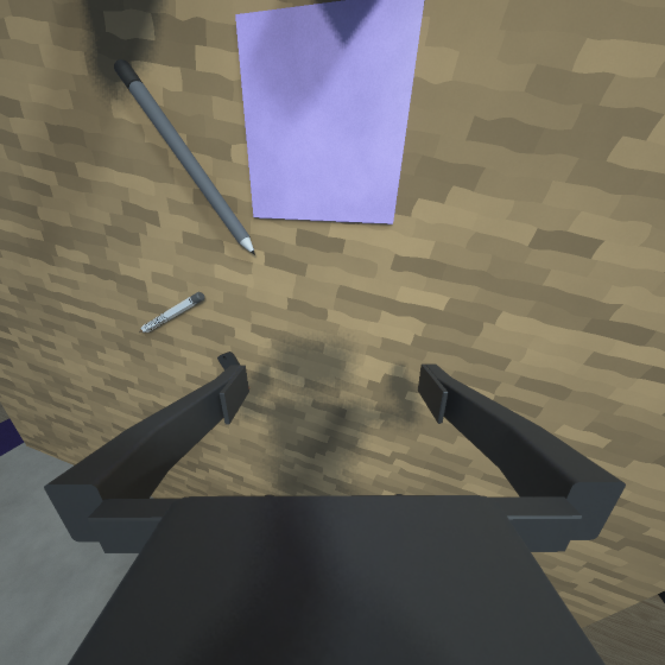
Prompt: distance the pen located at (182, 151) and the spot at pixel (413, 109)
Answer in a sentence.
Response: A straight line from the pen located at (182, 151) to the spot at pixel (413, 109) would be 6 in long.

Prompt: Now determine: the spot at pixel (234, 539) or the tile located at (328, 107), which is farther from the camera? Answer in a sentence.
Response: Of the spot at pixel (234, 539) and the tile located at (328, 107), the more remote from the camera is the tile located at (328, 107).

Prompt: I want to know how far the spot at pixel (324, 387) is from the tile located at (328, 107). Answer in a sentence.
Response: Between the spot at pixel (324, 387) and the tile located at (328, 107), the distance is 8 in.

